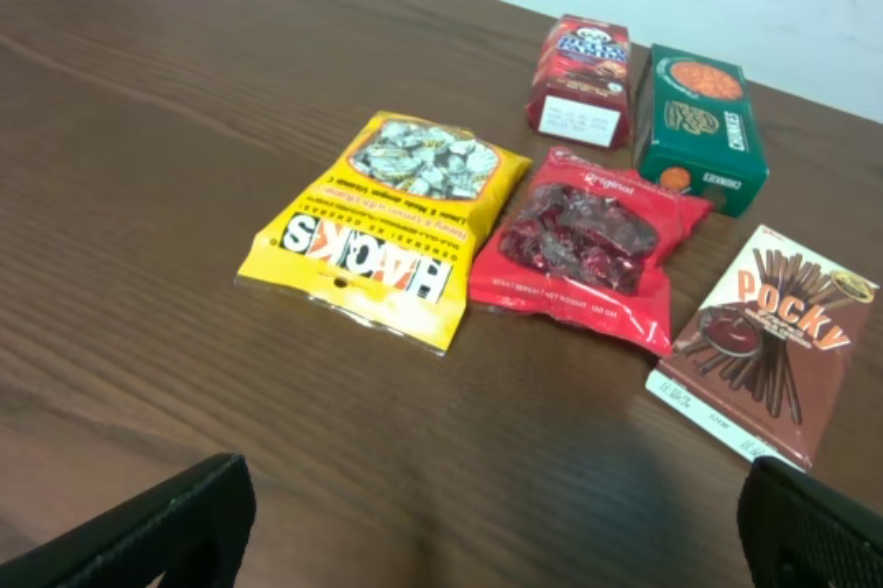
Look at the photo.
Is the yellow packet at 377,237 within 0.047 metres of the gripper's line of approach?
No.
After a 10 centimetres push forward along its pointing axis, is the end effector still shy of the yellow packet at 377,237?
Yes.
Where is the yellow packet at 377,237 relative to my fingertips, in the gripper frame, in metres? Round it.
The TCP reaches the yellow packet at 377,237 after a tool-frame translation of 0.06 metres to the left, 0.02 metres down and 0.19 metres forward.
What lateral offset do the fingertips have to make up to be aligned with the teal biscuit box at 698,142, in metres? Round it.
It comes to 0.14 metres to the right.
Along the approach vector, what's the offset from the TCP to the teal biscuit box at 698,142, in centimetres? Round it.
That'd be 29 centimetres.
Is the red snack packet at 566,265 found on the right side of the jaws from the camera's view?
Yes.
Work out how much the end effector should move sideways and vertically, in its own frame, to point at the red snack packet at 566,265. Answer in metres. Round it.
Move 0.04 metres to the right and 0.03 metres down.
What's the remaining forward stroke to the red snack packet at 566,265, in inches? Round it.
Something like 7 inches.
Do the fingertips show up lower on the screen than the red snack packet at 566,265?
Yes.
